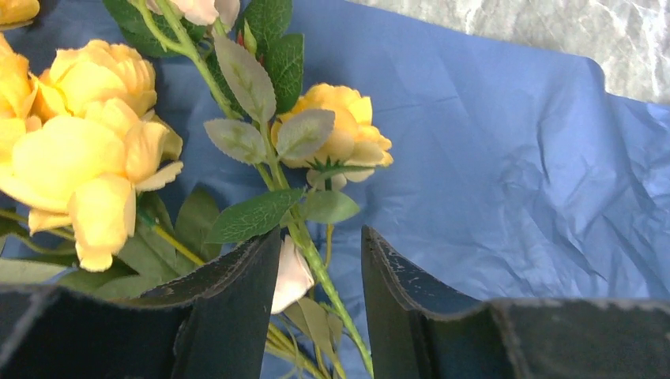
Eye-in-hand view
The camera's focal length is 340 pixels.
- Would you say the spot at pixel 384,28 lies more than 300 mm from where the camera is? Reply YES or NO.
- NO
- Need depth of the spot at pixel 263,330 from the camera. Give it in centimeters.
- 10.8 cm
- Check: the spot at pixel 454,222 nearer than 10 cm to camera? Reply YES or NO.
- NO
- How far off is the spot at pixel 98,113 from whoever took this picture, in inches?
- 4.9 in
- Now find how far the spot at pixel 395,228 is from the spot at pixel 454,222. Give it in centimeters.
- 4.1 cm
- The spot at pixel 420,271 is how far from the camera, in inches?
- 3.7 in
